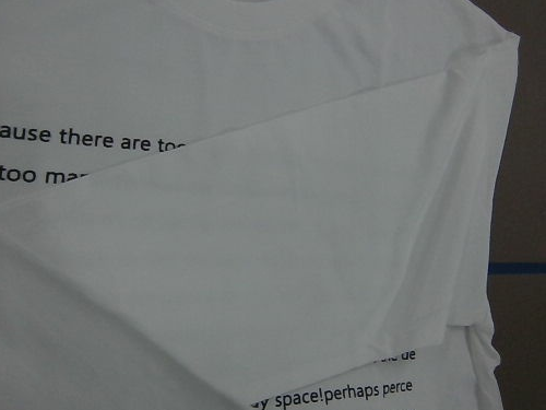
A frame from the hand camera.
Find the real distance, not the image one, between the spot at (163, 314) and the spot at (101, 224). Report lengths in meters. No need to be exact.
roughly 0.06 meters
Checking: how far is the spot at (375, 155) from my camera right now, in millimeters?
roughly 380 millimeters
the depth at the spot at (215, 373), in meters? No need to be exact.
roughly 0.31 meters
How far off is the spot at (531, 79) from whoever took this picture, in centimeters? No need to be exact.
roughly 47 centimeters
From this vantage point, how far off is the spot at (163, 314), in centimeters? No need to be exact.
roughly 30 centimeters
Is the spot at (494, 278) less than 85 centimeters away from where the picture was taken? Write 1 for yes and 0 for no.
1
